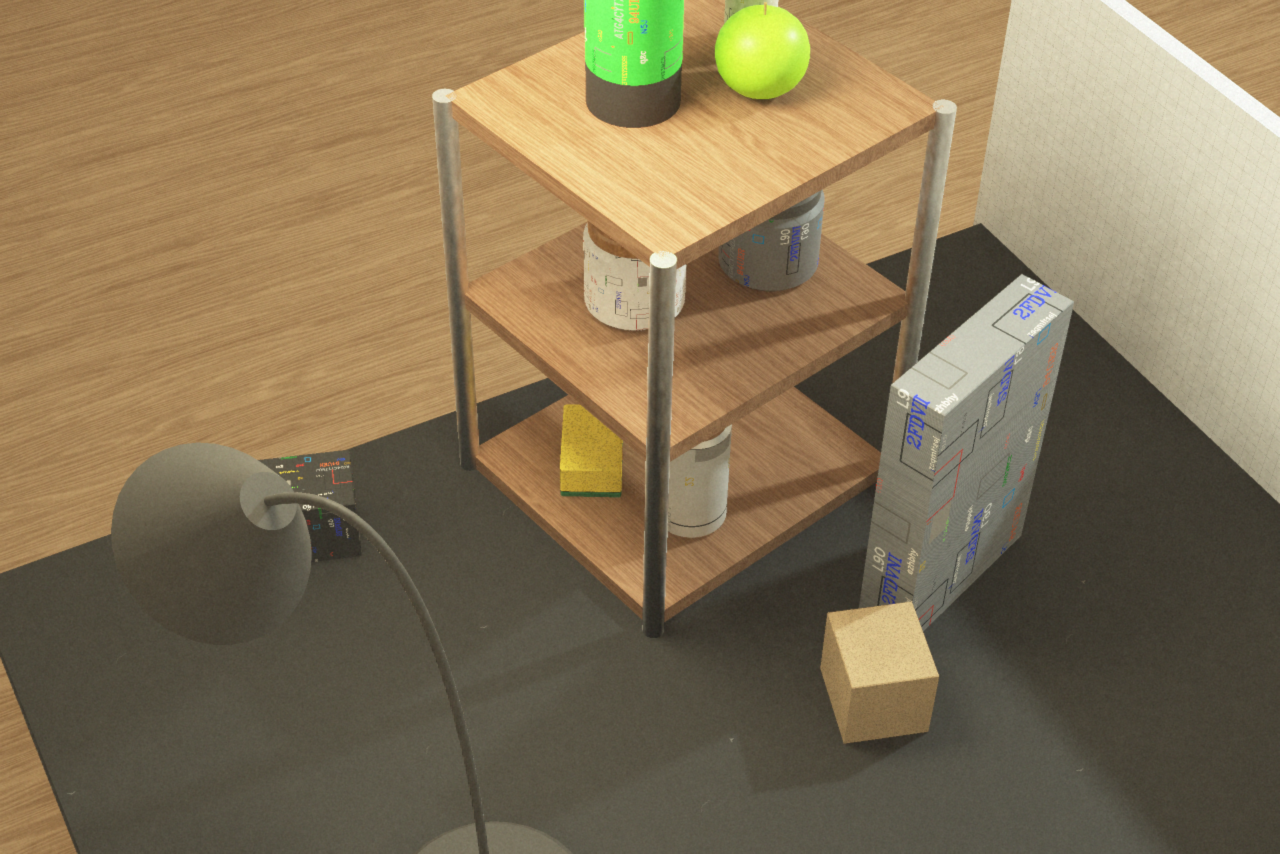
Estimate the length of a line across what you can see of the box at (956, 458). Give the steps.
Physical size ≈ 29.3 cm
Endpoints: (919, 622), (992, 299)
Size in pixels = √((992 − 919)² + (622 − 299)²) = 331 px
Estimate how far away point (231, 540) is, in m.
1.241
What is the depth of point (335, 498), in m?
1.691
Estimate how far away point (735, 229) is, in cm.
142.5
